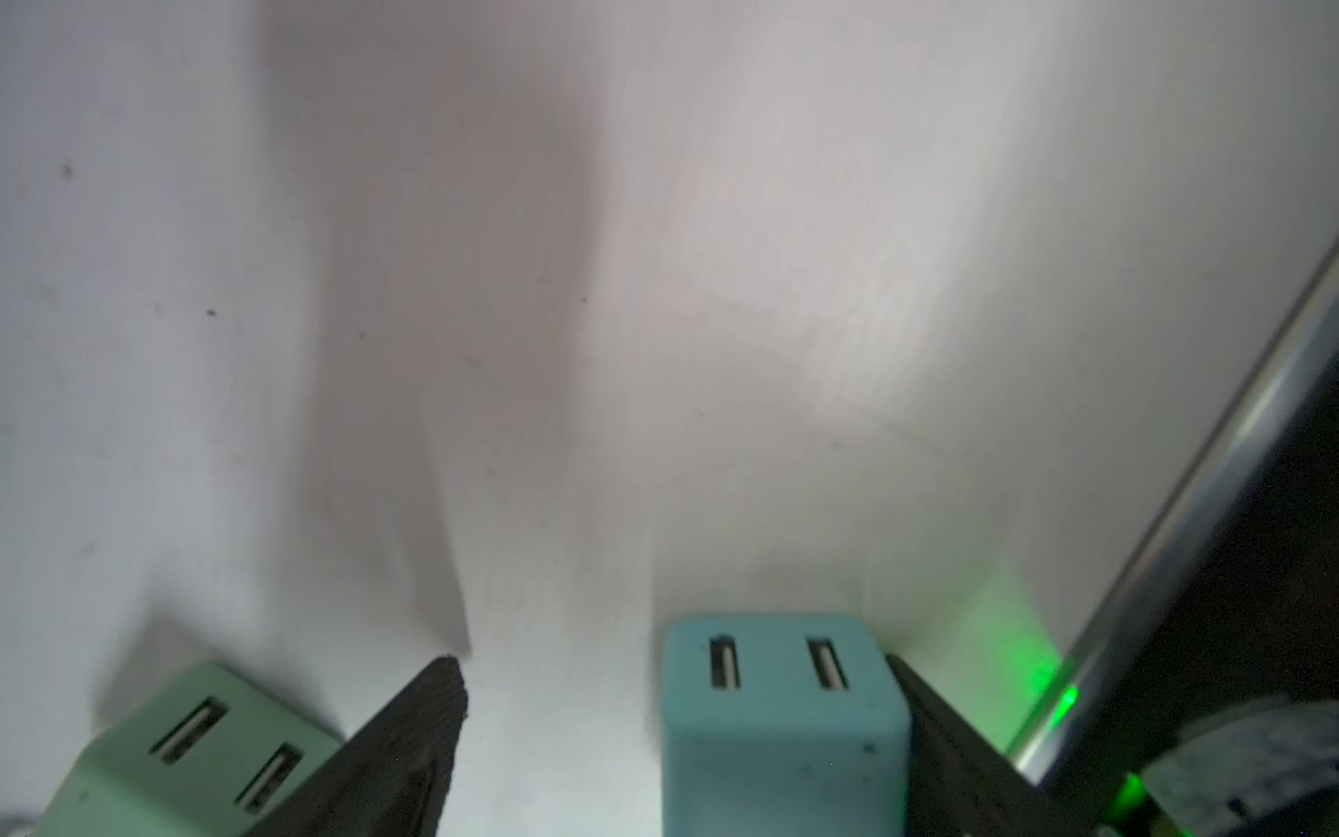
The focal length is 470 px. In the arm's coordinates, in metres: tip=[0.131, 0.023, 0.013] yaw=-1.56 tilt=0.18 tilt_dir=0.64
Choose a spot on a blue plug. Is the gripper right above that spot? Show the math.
Blue plug: pixel (783, 724)
Spot straight below the gripper: (662, 679)
Gap right in the image ≈ 0.021 m
Gap up in the image ≈ 0.011 m, after correcting for the viewing angle (in raw pixels, the point is below the landing spot)
Image right, in the arm's axes = (cos(yaw), sin(yaw)) = (cos(-1.56), sin(-1.56)) = (0.011, -1.000)
Image up, in the arm's axes = (-sin(yaw), cos(yaw)) = (1.000, 0.011)
Move = gap right * image right + gap up * image up = 0.021 * (0.011, -1.000) + 0.011 * (1.000, 0.011) = (0.011, -0.021) m
Target = tip + move = (0.131, 0.023) + (0.011, -0.021) = (0.142, 0.002) m
Distance to move = sqrt(0.011^2 + (-0.021)^2) = 0.024 m
Lined up (within 0.02 m)? 0.024 >= 0.02, so no
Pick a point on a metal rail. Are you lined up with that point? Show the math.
Metal rail: pixel (1194, 522)
Spot straight below the gripper: (662, 679)
Gap right in the image ≈ 0.093 m
Gap up in the image ≈ 0.034 m
Image right, in the arm's axes = (cos(yaw), sin(yaw)) = (cos(-1.56), sin(-1.56)) = (0.011, -1.000)
Image up, in the arm's axes = (-sin(yaw), cos(yaw)) = (1.000, 0.011)
Move = gap right * image right + gap up * image up = 0.093 * (0.011, -1.000) + 0.034 * (1.000, 0.011) = (0.035, -0.093) m
Target = tip + move = (0.131, 0.023) + (0.035, -0.093) = (0.166, -0.070) m
Distance to move = sqrt(0.035^2 + (-0.093)^2) = 0.099 m
Lined up (within 0.02 m)? 0.099 >= 0.02, so no
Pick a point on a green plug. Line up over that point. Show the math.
Green plug: pixel (182, 754)
Spot straight below the gripper: (662, 679)
Gap right in the image ≈ -0.095 m
Gap up in the image ≈ -0.013 m
Image right, in the arm's axes = (cos(yaw), sin(yaw)) = (cos(-1.56), sin(-1.56)) = (0.011, -1.000)
Image up, in the arm's axes = (-sin(yaw), cos(yaw)) = (1.000, 0.011)
Move = gap right * image right + gap up * image up = -0.095 * (0.011, -1.000) + (-0.013) * (1.000, 0.011) = (-0.014, 0.095) m
Target = tip + move = (0.131, 0.023) + (-0.014, 0.095) = (0.117, 0.118) m
Distance to move = sqrt((-0.014)^2 + 0.095^2) = 0.096 m
Lined up already (within 0.02 m)? 0.096 >= 0.02, so no
